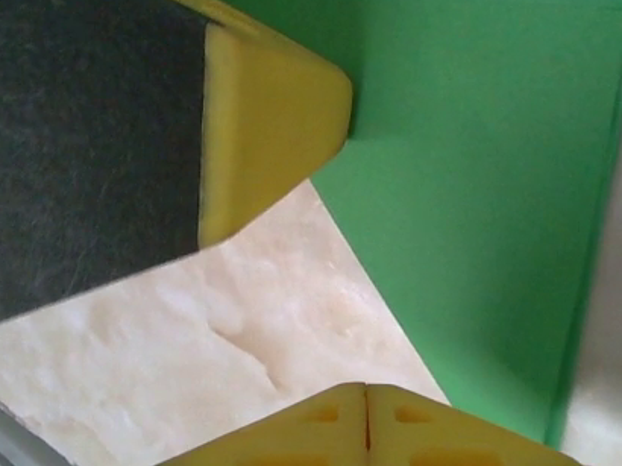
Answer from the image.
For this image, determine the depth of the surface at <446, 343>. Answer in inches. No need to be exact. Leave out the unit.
5
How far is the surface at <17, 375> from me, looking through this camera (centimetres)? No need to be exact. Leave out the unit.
23
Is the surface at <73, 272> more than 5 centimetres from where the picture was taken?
yep
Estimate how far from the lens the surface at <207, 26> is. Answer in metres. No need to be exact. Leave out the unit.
0.08
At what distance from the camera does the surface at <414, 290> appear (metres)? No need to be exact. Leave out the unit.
0.12
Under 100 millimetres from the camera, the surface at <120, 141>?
yep
